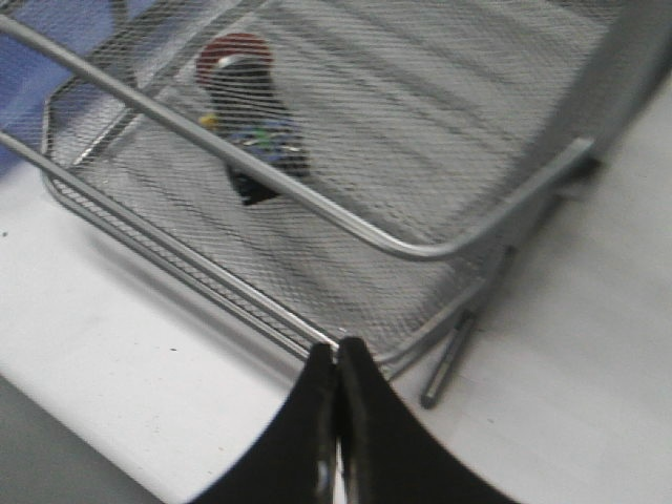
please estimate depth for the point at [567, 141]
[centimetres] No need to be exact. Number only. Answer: 16
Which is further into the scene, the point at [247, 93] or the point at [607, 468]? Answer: point at [607, 468]
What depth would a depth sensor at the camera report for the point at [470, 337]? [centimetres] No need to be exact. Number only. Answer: 31
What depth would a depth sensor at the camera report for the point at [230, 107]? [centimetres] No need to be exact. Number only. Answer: 23
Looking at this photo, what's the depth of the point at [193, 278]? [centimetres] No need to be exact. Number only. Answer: 27
